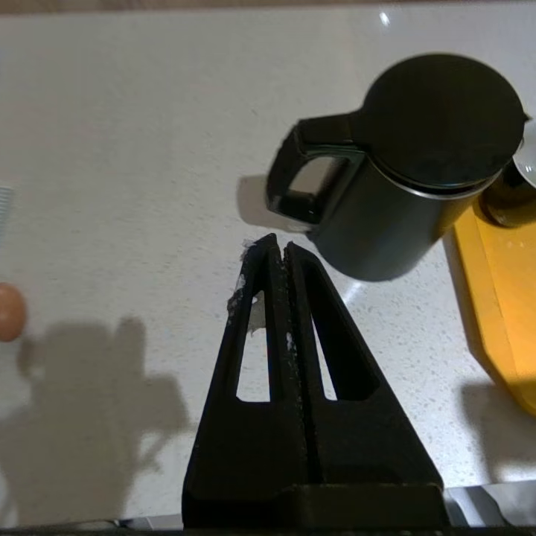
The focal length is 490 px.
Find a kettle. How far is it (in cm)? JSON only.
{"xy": [415, 163], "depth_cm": 35.8}
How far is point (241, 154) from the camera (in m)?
0.589
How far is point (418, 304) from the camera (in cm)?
52.9
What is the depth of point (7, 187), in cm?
56.4
